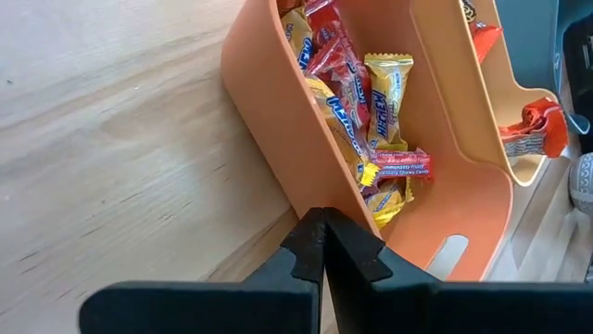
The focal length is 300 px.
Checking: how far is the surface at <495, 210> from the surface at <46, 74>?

About 19.8 centimeters

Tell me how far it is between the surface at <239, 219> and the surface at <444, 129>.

About 11.8 centimeters

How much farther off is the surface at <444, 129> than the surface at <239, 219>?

About 3.1 centimeters

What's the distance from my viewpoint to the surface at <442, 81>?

About 14.9 centimeters

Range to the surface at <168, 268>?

About 11.4 centimeters

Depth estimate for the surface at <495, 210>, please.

About 15.5 centimeters

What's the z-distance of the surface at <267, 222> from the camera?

About 14.0 centimeters

